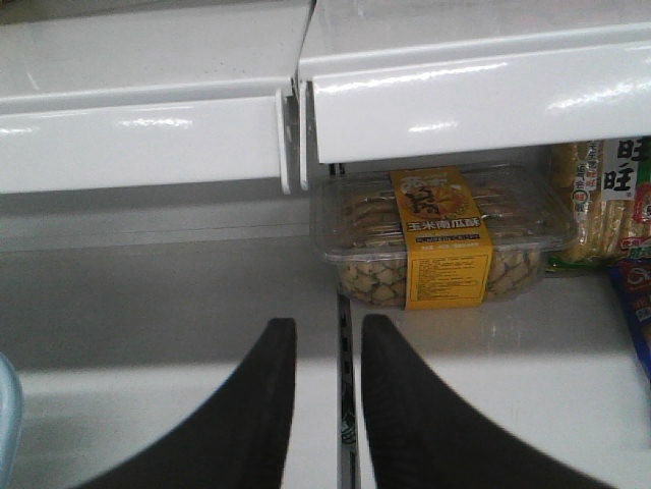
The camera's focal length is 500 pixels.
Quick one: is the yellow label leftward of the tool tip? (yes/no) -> No.
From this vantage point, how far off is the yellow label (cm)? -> 43.5 cm.
